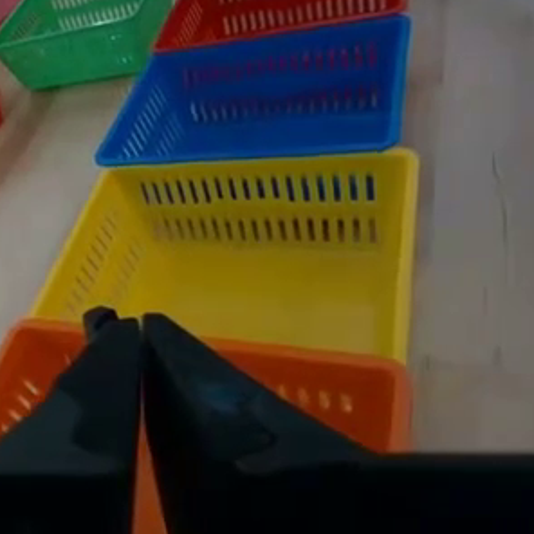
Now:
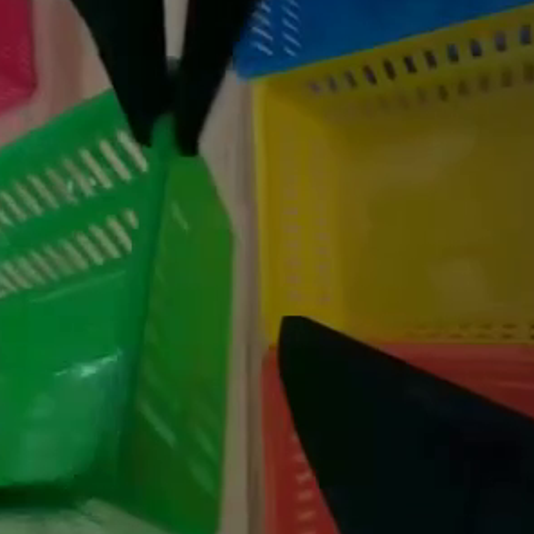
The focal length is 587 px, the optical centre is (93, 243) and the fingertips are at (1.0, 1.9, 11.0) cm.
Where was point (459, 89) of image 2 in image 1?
[237, 228]
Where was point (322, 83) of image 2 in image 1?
[149, 188]
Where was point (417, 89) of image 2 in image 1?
[210, 217]
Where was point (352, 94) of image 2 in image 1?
[169, 208]
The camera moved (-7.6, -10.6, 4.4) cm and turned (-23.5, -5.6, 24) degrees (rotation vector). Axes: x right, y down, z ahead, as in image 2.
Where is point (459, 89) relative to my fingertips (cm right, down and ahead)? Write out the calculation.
In image 1: (237, 228)
Lens distortion: small
Without the rotation = (237, 228) rotated by (23.5, 5.6, -24) degrees = (244, -111)
Disparity in x = 244 − 459 = -215 px
Pixels from centre = 244 − 93 = 151 px
Depth = (focal length × move right − pixels from centre × move ahead) ÷ disparity = (587 × (-7.6) − 151 × 4.4) ÷ (-215) = (-4461.2 − 664.4) ÷ (-215) = -5125.6 ÷ (-215) = 23.8 cm
Right of the camera ≈ 15.0 cm
Down from the camera ≈ -6.3 cm
Offset = (right, down, depth) − fingertips = (15.0, -6.3, 23.8) − (1.0, 1.9, 11.0) = (14.0, -8.2, 12.8) cm
Is that point where the fingertips would close? no
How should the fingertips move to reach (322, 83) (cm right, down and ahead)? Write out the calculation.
In image 1: (149, 188)
Lens distortion: small
Without the rotation = (149, 188) rotated by (23.5, 5.6, -24) degrees = (132, -111)
Disparity in y = -111 − 83 = -194 px
Pixels from centre = -111 − 243 = -354 px
Depth = (focal length × move down − pixels from centre × move ahead) ÷ disparity = (587 × (-10.6) − (-354) × 4.4) ÷ (-194) = (-6222.2 − (-1557.6)) ÷ (-194) = -4664.6 ÷ (-194) = 24.0 cm
Right of the camera = (x − centre x) × depth ÷ focal length = (322 − 93) × 24.0 ÷ 587 = 9.4 cm
Down from the camera = (y − centre y) × depth ÷ focal length = (83 − 243) × 24.0 ÷ 587 = -6.5 cm
Offset = (right, down, depth) − fingertips = (9.4, -6.5, 24.0) − (1.0, 1.9, 11.0) = (8.4, -8.4, 13.0) cm
Is that point where the fingertips would close? no
